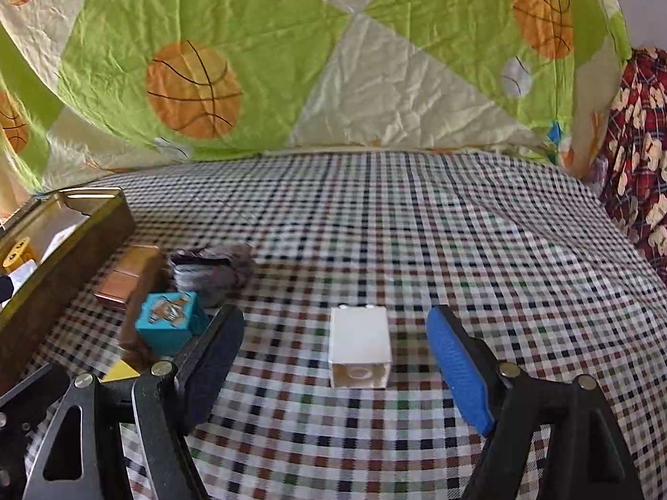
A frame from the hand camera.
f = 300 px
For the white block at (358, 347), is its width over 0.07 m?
no
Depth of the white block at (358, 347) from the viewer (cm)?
14.3 cm
